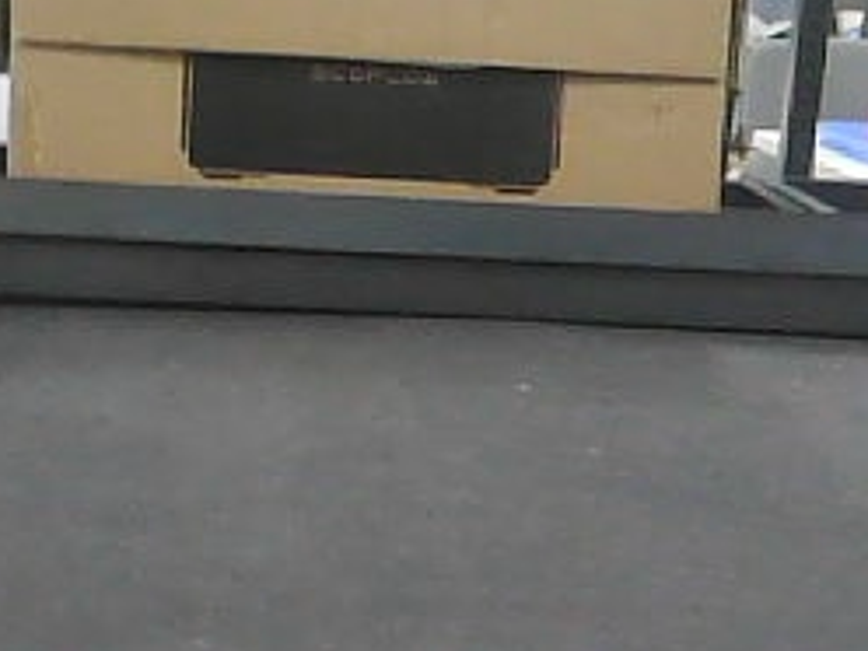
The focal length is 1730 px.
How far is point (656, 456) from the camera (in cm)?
84.7
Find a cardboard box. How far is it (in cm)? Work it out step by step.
Position in the image: (236, 19)
Edge pixels: (12, 7), (729, 43)
Size in the image = sqrt((729 - 12)^2 + (43 - 7)^2) = 718 px
True size ≈ 46.7 cm
Depth = focal length * true size / size in the image = 1730 * 46.7 / 718 = 112.5 cm
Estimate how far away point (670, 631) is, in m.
0.631
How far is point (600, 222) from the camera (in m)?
1.099
